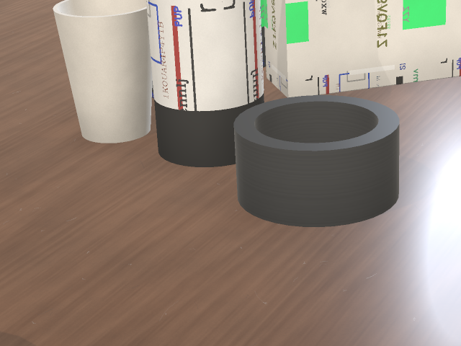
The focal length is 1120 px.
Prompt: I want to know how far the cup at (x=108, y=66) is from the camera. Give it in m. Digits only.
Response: 0.781

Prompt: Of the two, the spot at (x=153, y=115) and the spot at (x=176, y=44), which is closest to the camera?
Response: spot at (x=176, y=44)

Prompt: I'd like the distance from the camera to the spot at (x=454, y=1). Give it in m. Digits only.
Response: 0.888

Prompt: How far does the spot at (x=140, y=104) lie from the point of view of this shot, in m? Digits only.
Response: 0.805

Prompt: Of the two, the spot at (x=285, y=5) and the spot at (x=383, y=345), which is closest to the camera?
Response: spot at (x=383, y=345)

